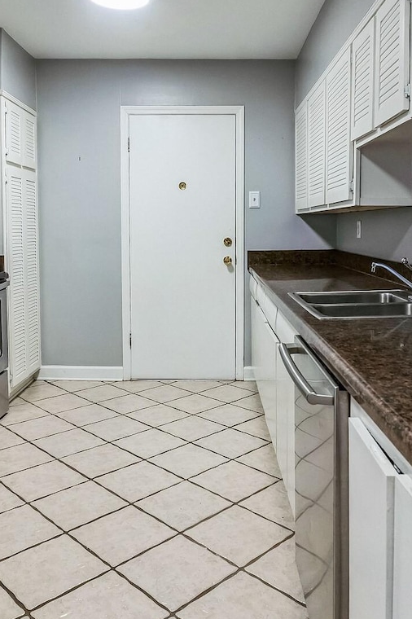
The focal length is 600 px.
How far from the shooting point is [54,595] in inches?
72.6

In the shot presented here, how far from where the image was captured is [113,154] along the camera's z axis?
4.53m

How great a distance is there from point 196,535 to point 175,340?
2516 mm

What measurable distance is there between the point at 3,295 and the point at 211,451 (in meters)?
1.61

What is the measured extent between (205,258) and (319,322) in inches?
113

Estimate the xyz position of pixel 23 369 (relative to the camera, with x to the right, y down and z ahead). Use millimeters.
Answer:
(-1278, 420, 4193)

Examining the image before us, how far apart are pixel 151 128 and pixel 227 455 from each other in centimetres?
262

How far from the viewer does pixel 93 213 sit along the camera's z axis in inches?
179

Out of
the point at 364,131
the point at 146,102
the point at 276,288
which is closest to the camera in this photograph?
the point at 364,131

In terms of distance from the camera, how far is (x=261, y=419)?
3.61m

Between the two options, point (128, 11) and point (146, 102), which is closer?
point (128, 11)

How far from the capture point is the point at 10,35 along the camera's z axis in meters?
3.94

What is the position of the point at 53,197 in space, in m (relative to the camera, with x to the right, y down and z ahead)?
(-1.14, -0.83, 4.55)

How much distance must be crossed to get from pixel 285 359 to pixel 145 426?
199cm

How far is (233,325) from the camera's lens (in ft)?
15.2

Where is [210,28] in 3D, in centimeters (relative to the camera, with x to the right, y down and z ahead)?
(3, -174, 383)

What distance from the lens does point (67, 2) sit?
343 centimetres

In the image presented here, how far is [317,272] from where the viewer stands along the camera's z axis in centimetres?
375

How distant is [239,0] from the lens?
11.2 feet

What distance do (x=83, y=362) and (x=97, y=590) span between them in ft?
9.50

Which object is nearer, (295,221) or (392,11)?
(392,11)

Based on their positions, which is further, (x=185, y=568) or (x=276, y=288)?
(x=276, y=288)

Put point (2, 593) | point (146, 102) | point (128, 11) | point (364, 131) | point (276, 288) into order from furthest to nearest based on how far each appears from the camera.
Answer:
1. point (146, 102)
2. point (128, 11)
3. point (276, 288)
4. point (364, 131)
5. point (2, 593)
